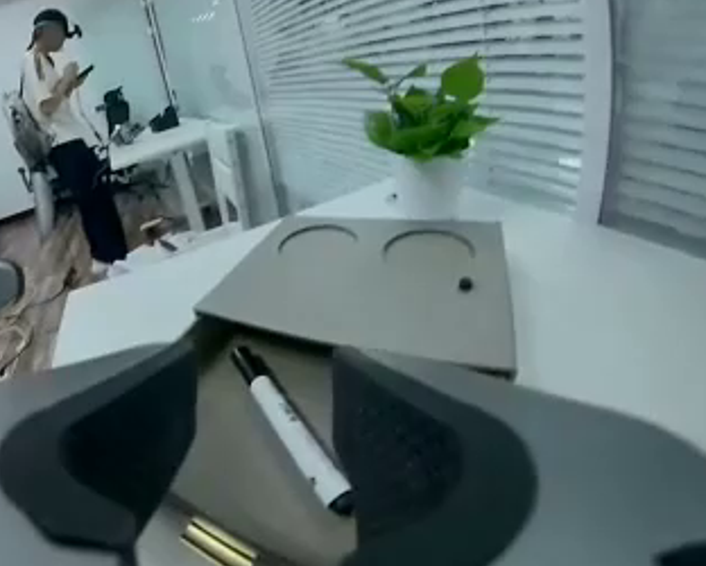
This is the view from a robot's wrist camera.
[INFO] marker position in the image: (293,433)
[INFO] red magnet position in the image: not in the image
